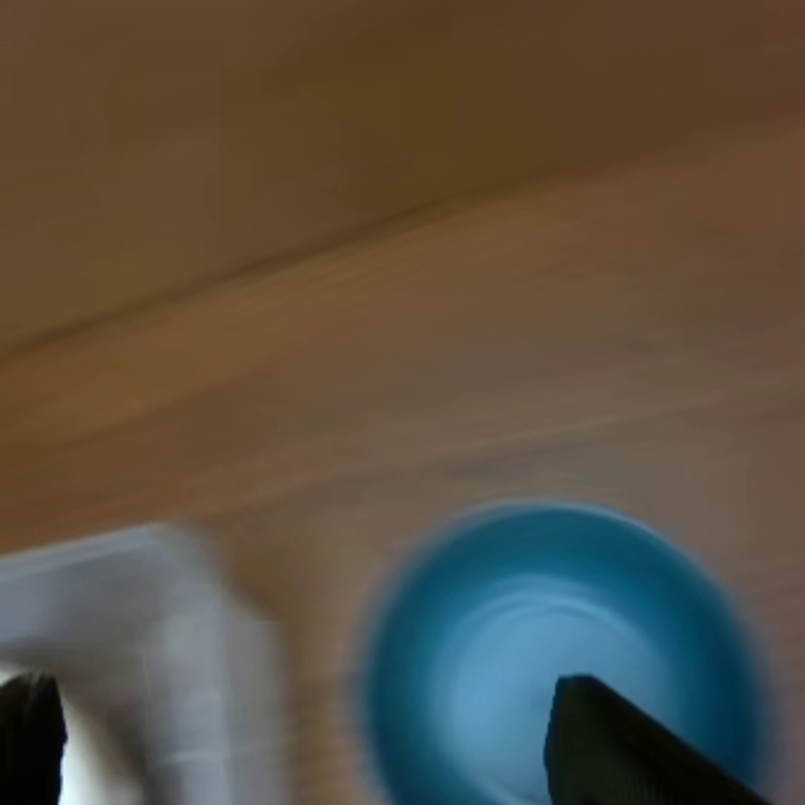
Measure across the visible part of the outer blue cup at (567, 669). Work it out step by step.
True span ≈ 18.8 cm
Endpoints: (372, 750), (728, 603)
Apparent span = √((728 − 372)² + (750 − 603)²) = 385 px
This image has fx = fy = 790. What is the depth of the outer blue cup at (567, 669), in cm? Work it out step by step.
Distance from the camera = focal length × true span ÷ apparent span = 790 × 18.8 ÷ 385 = 38.6 cm
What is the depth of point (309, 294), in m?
0.508
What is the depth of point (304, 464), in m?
0.468
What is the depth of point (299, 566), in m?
0.447
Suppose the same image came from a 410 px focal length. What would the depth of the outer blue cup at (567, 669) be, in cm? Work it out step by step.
Distance from the camera = focal length × true span ÷ apparent span = 410 × 18.8 ÷ 385 = 20.0 cm
